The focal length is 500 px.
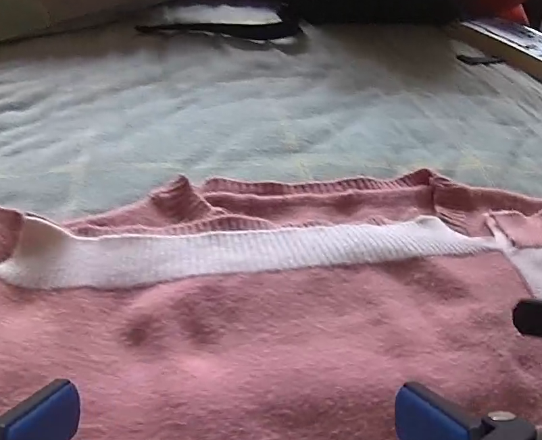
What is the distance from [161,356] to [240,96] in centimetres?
31.2

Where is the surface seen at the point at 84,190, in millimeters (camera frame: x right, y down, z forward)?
(-124, -21, 322)

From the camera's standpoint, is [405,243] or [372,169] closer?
[405,243]

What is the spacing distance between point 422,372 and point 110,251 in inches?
6.53

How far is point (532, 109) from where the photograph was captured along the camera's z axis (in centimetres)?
56.5

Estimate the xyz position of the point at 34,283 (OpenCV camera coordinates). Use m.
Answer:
(-0.117, 0.030, 0.231)

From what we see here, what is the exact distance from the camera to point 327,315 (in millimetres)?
235

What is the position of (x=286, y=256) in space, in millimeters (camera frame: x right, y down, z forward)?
(8, 19, 260)

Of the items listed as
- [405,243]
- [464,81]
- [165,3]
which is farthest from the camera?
[165,3]

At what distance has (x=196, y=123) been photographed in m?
0.411

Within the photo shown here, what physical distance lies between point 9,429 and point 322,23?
2.283ft

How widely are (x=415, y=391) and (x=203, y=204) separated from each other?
20.2cm

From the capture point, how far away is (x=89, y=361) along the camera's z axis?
7.97 inches

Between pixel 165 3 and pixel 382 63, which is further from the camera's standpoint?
pixel 165 3

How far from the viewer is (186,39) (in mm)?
584

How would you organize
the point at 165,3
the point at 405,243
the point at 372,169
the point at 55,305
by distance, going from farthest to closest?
the point at 165,3, the point at 372,169, the point at 405,243, the point at 55,305

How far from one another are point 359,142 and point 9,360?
1.034ft

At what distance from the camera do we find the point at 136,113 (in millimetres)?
421

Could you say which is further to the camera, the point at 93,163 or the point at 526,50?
the point at 526,50

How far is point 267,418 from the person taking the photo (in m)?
0.186

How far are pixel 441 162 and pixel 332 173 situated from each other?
4.20 inches

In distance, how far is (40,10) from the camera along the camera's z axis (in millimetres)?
559

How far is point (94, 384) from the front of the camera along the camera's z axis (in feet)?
0.633
